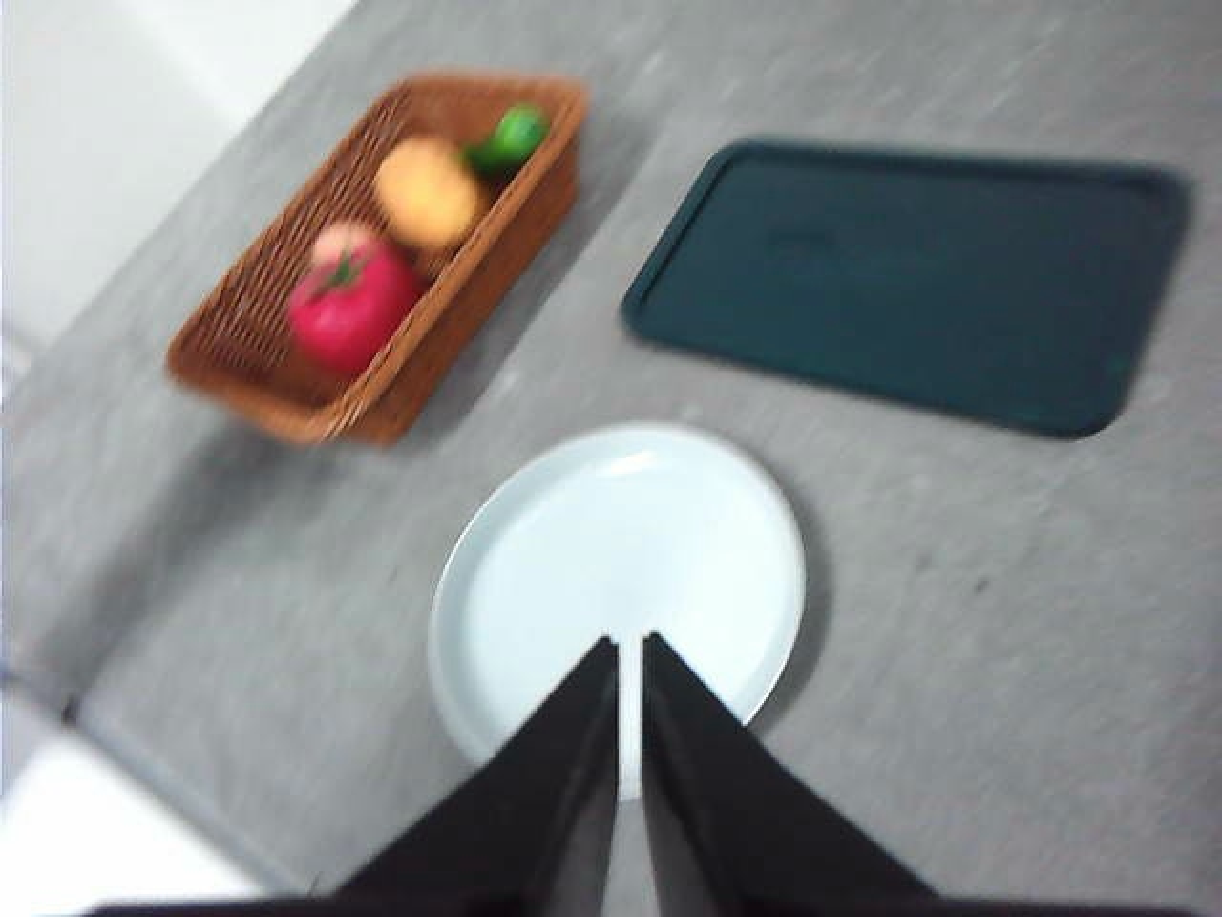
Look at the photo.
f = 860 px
1. Longest visible extent of the dark tray in millimetres?
263
2. distance camera the dark tray
Give it in millimetres.
428
3. The red tomato at pixel <350, 304> or the white plate, which one's closer?
white plate
